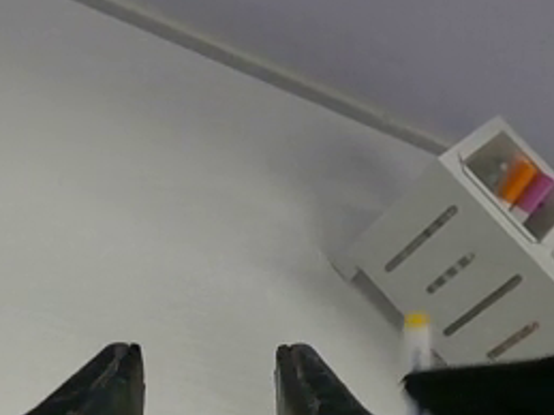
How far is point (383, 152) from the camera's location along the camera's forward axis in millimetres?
761

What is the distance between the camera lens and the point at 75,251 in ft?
1.710

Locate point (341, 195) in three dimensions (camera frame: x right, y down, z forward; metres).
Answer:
(0.052, -0.009, 0.691)

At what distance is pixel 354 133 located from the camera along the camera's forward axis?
756mm

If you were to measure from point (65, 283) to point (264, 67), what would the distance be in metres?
0.326

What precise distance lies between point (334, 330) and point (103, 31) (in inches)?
11.67

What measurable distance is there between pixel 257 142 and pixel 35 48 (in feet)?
0.608

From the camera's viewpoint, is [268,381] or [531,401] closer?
[531,401]

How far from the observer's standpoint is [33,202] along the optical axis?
0.527 meters

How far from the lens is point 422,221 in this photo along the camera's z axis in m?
0.581

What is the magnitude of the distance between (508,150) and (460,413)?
0.289 m

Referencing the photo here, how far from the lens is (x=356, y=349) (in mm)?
593

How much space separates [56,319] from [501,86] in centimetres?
49.6

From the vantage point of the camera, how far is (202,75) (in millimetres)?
695

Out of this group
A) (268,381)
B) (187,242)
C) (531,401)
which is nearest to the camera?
(531,401)

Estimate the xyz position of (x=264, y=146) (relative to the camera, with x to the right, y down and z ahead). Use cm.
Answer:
(-1.1, -4.8, 68.1)

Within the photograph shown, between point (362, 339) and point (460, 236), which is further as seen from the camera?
point (362, 339)

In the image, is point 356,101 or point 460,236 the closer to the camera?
point 460,236

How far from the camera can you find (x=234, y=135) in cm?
67.0

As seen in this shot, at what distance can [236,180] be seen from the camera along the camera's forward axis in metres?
0.638

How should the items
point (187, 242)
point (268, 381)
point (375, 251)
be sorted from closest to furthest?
point (268, 381) → point (187, 242) → point (375, 251)

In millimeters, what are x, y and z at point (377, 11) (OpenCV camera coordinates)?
(86, -167, 738)

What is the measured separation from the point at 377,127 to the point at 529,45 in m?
0.151
